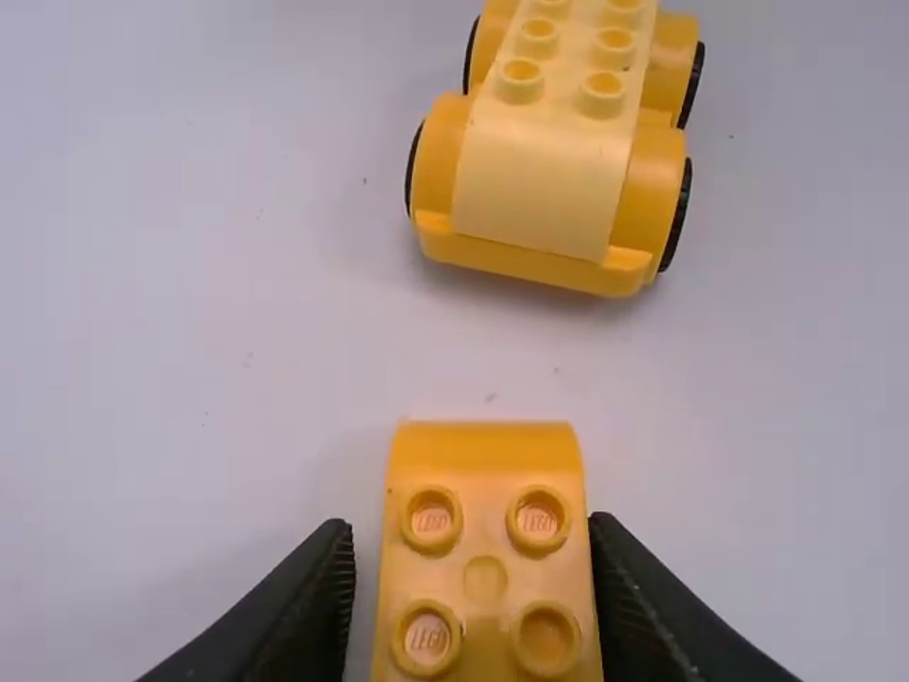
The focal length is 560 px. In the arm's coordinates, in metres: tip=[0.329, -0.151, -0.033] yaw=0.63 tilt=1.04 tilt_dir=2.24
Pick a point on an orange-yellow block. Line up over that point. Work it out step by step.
Orange-yellow block: at (486, 580)
Going straight down, the gripper lands at: (469, 547)
Gap right in the picture ≈ 0.003 m
Gap up in the picture ≈ -0.007 m
Picture right, in the arm's axes = (cos(yaw), sin(yaw)) = (cos(0.63), sin(0.63)) = (0.808, 0.589)
Picture up, in the arm's axes = (-sin(yaw), cos(yaw)) = (-0.589, 0.808)
Move = gap right * picture right + gap up * picture up = 0.003 * (0.808, 0.589) + (-0.007) * (-0.589, 0.808) = (0.007, -0.004) m
Target = tip + move = (0.329, -0.151) + (0.007, -0.004) = (0.336, -0.155) m
Distance to move = sqrt(0.007^2 + (-0.004)^2) = 0.008 m
Lined up to begin with (within 0.02 m)? 0.008 < 0.02, so yes
